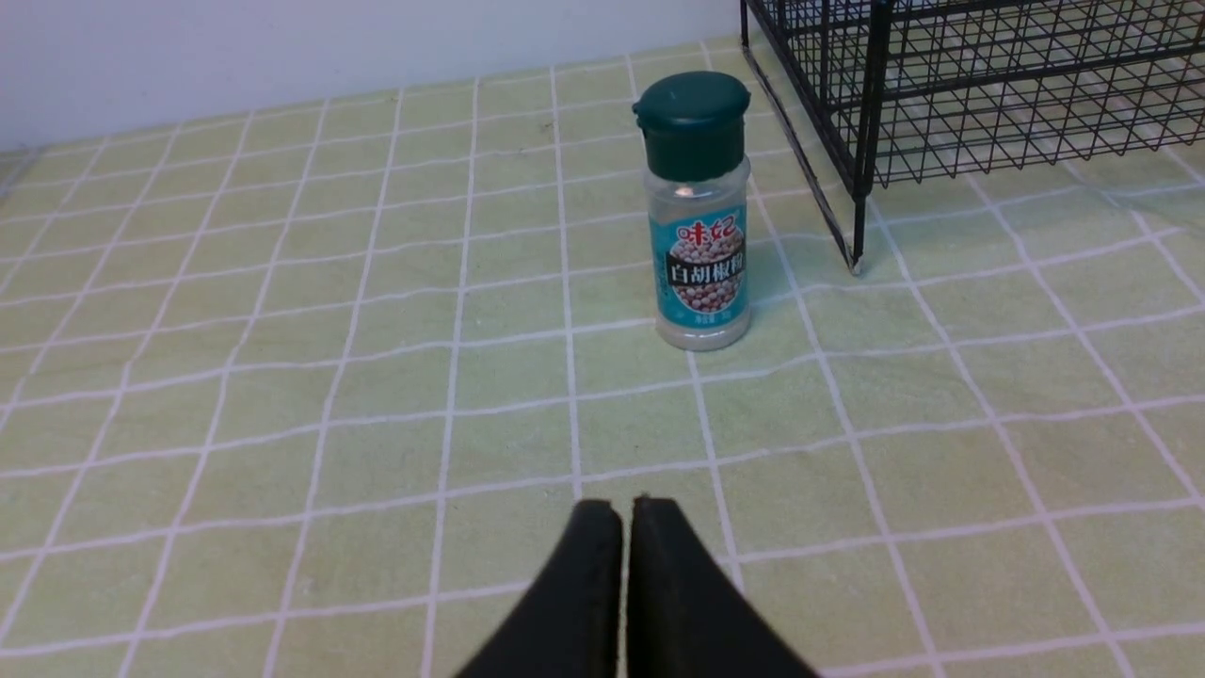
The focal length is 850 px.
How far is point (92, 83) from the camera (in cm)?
52.8
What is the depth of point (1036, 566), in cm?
25.4
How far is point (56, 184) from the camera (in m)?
0.509
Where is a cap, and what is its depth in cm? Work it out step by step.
Location: (692, 106)
Edge pixels: (691, 72), (691, 181)
Size in the image = 181 - 72 = 109 px
Actual size ≈ 3.8 cm
Depth = focal length × actual size / size in the image = 850 × 3.8 / 109 = 29.6 cm
